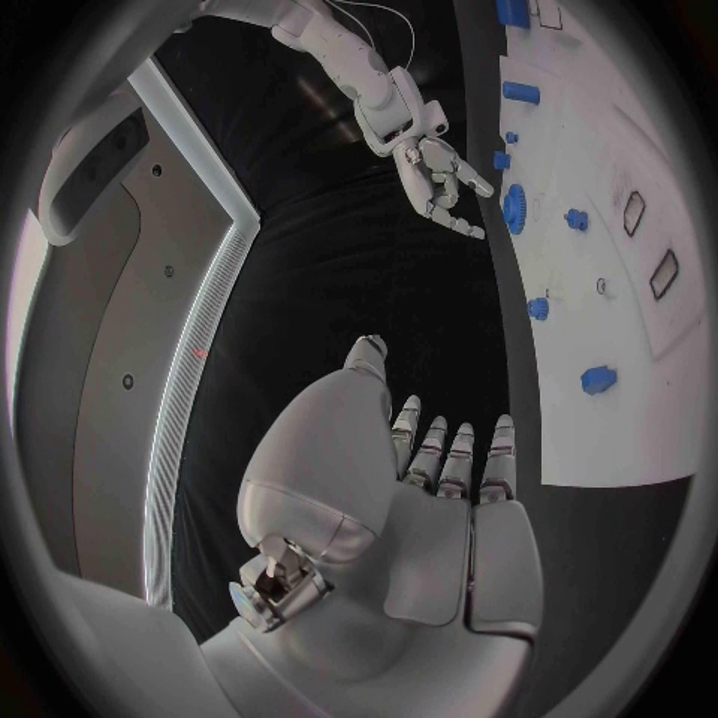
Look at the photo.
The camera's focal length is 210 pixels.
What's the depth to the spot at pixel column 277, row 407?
75.8 cm
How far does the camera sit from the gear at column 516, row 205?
19.5 cm
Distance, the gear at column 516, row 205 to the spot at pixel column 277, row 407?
85.2 cm
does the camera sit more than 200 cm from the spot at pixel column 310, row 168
nope
